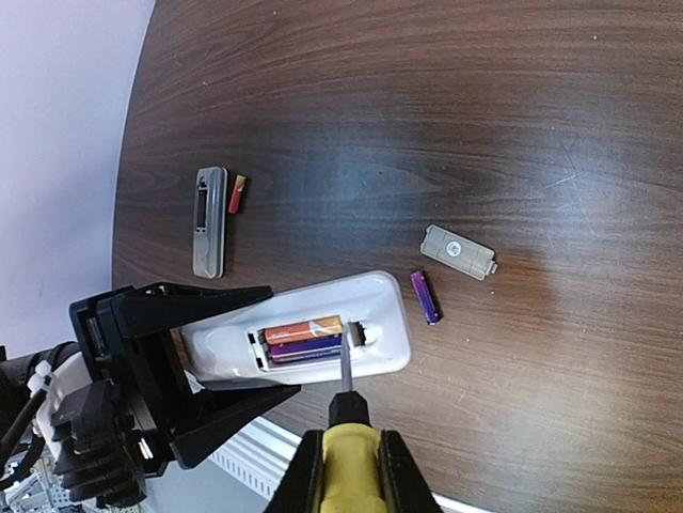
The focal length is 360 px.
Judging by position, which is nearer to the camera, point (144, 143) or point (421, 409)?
point (421, 409)

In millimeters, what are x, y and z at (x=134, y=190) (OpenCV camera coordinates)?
(-371, -111, 554)

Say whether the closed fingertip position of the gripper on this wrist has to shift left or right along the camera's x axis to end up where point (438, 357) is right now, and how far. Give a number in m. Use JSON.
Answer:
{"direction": "right", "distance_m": 0.073}

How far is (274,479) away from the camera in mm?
384

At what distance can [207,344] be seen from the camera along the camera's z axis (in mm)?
186

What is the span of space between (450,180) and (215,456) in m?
0.479

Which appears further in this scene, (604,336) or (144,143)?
(144,143)

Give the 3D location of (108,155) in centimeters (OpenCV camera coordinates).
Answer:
(-47.5, -19.6, 59.6)

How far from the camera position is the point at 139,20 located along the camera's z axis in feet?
1.930

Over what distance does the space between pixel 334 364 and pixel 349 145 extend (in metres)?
0.215

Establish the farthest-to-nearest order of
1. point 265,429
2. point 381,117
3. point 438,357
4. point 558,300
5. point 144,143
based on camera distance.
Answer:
point 144,143 → point 265,429 → point 381,117 → point 438,357 → point 558,300

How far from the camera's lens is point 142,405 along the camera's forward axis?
147 millimetres

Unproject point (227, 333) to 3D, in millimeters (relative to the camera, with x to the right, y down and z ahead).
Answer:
(-63, 42, 182)

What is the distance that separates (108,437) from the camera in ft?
0.264

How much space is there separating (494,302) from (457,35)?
225 millimetres

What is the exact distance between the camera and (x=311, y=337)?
17.2 centimetres

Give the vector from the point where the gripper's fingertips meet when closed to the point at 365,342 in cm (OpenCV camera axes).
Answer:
(0.7, -1.4, 7.3)

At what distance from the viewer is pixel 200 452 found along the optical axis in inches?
6.21

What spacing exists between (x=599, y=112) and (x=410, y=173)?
0.531ft

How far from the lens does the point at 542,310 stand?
23.7cm

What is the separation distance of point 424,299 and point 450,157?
11.4 cm

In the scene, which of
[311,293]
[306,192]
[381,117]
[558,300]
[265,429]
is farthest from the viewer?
[265,429]

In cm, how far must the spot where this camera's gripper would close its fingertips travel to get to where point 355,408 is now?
1.7

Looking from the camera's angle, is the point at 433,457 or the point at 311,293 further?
the point at 433,457

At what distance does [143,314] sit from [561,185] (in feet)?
0.901

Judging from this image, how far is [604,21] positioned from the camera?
0.638ft

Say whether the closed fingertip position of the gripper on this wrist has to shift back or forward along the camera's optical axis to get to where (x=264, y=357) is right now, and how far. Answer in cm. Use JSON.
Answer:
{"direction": "forward", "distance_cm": 8.6}
